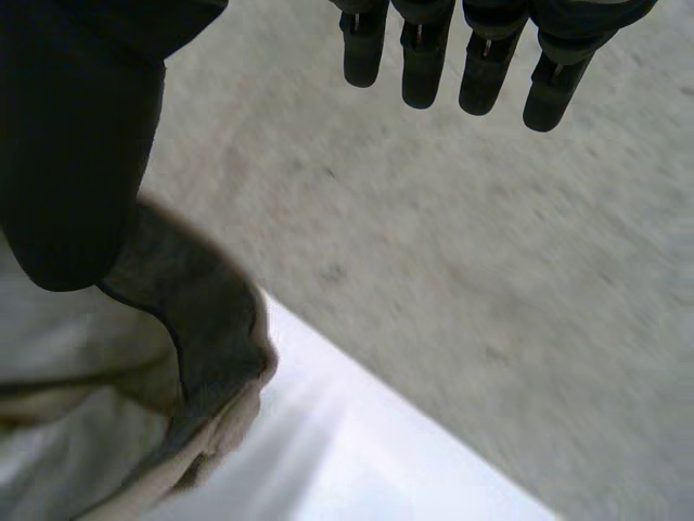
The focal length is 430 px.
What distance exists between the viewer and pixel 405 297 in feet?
1.69

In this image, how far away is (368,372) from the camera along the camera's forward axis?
1.682ft

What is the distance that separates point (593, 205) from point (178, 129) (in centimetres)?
49.6

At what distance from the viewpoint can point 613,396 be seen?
0.48 m

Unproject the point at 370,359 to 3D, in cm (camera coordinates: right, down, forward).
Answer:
(3.4, 12.8, 53.1)

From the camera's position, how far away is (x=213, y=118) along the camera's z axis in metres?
0.53

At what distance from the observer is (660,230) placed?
1.456ft

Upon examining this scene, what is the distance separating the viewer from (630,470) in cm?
48.9

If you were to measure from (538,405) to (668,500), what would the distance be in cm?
17.7

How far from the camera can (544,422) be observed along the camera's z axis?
50.2cm

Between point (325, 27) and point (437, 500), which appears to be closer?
point (437, 500)

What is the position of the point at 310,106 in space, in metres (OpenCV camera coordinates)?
(-0.038, -0.177, 0.504)

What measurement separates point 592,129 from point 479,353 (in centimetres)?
27.3

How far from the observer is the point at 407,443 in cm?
42.1

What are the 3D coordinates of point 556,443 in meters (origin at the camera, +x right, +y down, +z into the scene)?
(0.253, 0.221, 0.502)

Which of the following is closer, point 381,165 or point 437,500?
point 437,500

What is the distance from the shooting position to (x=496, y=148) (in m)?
0.47

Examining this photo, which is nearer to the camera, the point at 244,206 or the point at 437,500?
the point at 437,500

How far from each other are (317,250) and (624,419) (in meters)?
0.41

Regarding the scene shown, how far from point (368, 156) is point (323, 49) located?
0.13m

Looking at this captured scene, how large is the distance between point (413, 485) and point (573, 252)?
0.30 metres
